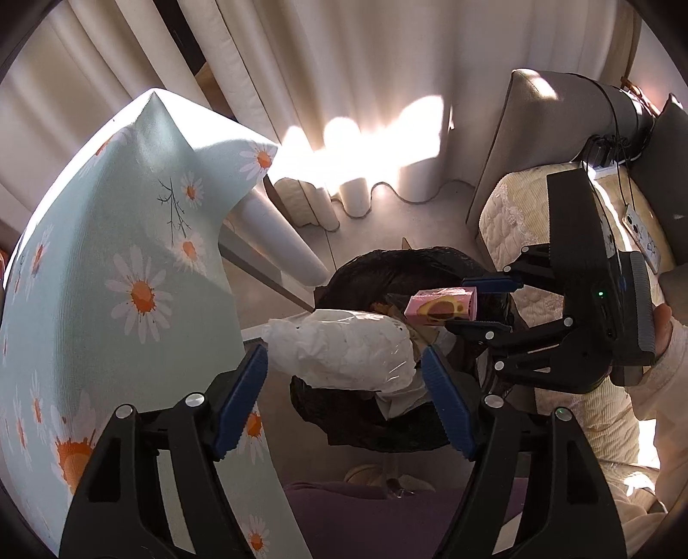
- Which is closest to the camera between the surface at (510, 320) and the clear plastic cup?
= Not in view
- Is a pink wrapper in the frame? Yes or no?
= Yes
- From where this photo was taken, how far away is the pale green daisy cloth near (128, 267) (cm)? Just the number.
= 11.3
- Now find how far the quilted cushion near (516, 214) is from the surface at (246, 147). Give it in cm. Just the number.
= 51.0
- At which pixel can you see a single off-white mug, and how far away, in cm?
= Not in the image
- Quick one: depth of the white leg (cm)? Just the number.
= 40.0
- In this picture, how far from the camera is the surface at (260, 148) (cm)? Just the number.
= 26.9
